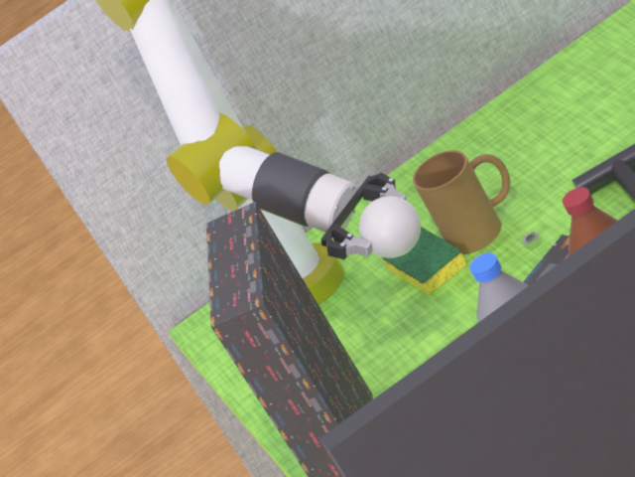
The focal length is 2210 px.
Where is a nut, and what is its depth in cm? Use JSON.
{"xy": [532, 240], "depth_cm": 258.9}
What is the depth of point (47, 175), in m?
5.261
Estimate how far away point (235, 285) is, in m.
2.257
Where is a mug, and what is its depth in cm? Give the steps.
Location: (460, 199)
Opposite edges: (446, 151), (494, 238)
Span in the image = √((494 - 446)² + (238 - 151)²) = 99 px
Physical span ≈ 11.9 cm
Distance from the camera = focal length × physical span / span in the image = 2210 × 11.9 / 99 = 265.6 cm
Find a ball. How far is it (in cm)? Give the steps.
Location: (390, 227)
Opposite edges: (372, 203), (409, 250)
Span in the image = √((409 - 372)² + (250 - 203)²) = 60 px
Physical span ≈ 6.5 cm
Distance from the camera = focal length × physical span / span in the image = 2210 × 6.5 / 60 = 239.4 cm
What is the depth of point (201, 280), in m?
2.830
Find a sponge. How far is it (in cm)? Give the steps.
Location: (428, 262)
Opposite edges: (403, 277), (447, 241)
Span in the image = √((447 - 403)² + (277 - 241)²) = 57 px
Physical span ≈ 6.8 cm
Distance from the camera = focal length × physical span / span in the image = 2210 × 6.8 / 57 = 263.6 cm
